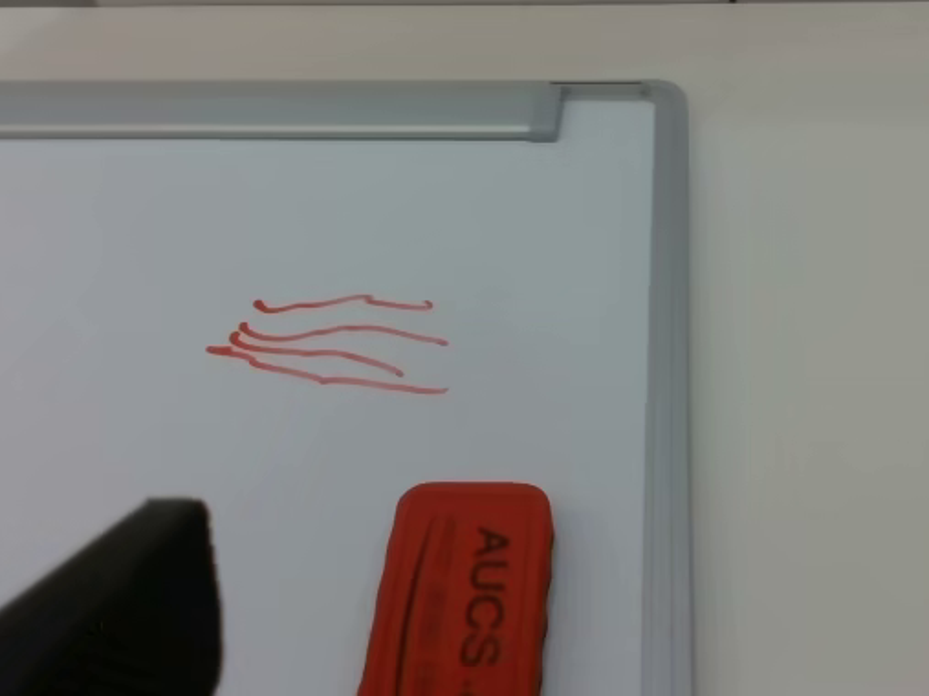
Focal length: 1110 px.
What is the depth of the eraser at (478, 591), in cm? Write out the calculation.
True size ≈ 5.8 cm
Endpoints: (379, 584), (547, 597)
Size in pixels = sqrt((547 - 379)^2 + (597 - 584)^2) = 169 px
Depth = focal length * true size / size in pixels = 1110 * 5.8 / 169 = 38.1 cm
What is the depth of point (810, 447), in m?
0.460
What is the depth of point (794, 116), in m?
0.615
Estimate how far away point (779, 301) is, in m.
0.516
